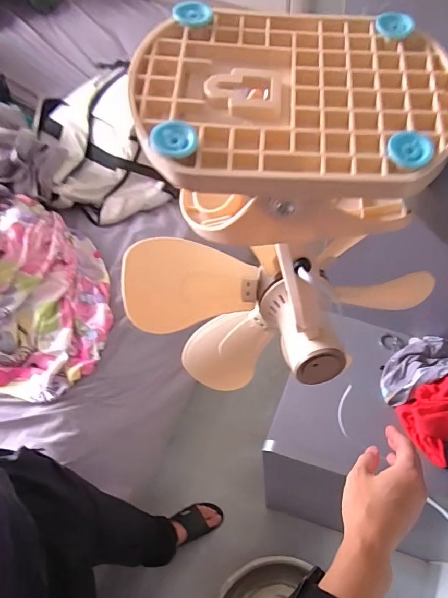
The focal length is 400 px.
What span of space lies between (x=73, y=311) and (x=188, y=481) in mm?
598

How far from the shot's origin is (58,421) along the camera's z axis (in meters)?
0.84

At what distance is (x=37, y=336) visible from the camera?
927 millimetres

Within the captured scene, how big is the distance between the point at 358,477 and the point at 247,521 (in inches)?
33.89

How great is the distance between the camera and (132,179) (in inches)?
45.30

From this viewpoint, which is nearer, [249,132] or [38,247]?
[249,132]

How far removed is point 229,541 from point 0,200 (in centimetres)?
100.2

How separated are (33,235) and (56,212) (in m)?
0.11

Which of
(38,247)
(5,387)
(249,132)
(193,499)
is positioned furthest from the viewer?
(193,499)

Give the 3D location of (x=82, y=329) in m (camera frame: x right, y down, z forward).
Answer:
(-0.295, 0.087, 0.946)

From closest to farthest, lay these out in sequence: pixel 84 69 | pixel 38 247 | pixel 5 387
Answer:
pixel 5 387, pixel 38 247, pixel 84 69

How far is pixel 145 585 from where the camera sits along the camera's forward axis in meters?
0.99

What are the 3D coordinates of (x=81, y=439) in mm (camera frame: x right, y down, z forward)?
(-290, 303, 842)

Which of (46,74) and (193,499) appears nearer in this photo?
(193,499)

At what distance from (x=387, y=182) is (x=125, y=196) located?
1020mm

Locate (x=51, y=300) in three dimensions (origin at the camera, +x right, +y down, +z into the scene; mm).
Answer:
(-352, 29, 956)

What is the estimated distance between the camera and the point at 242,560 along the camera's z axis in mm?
1000

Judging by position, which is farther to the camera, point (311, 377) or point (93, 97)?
point (93, 97)

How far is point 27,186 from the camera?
110.2 centimetres

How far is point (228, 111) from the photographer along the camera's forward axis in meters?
0.21

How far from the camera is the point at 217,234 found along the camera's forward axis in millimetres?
236

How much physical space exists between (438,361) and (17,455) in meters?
0.63

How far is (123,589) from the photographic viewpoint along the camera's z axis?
97.9 centimetres
